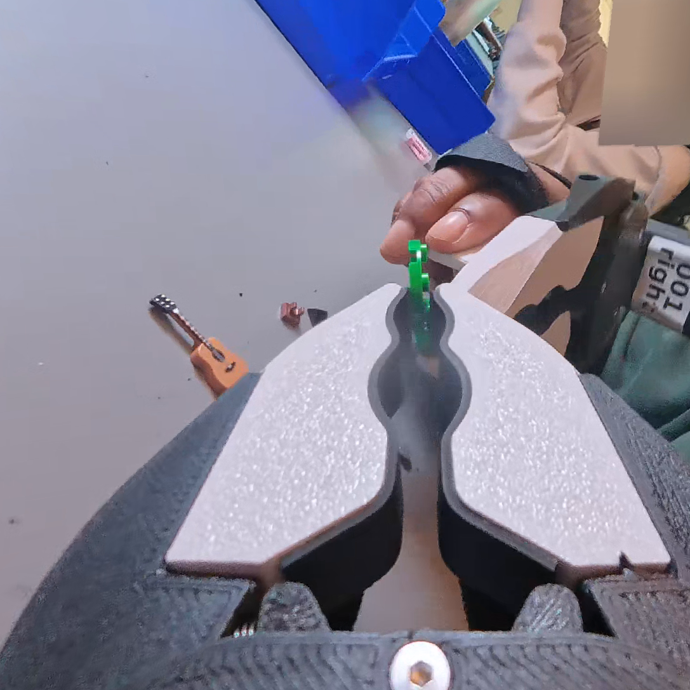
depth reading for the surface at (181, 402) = 0.167 m
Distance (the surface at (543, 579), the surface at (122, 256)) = 0.162 m
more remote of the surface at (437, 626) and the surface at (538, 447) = the surface at (437, 626)
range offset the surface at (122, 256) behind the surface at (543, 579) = 0.118 m
